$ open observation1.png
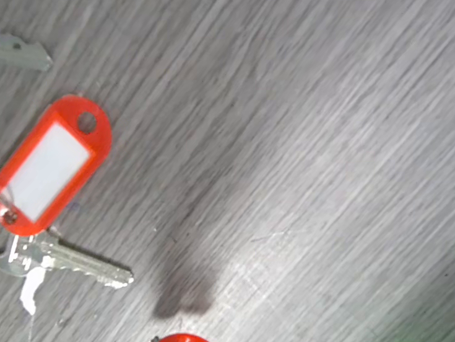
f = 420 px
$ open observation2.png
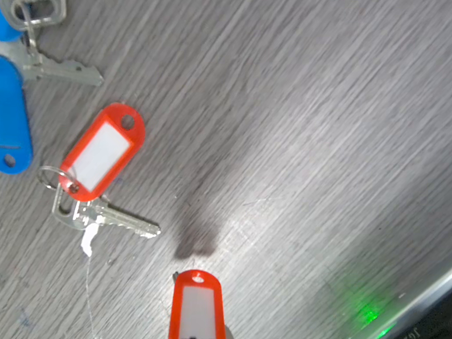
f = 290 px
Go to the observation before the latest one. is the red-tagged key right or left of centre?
left
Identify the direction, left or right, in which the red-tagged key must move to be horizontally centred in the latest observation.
right
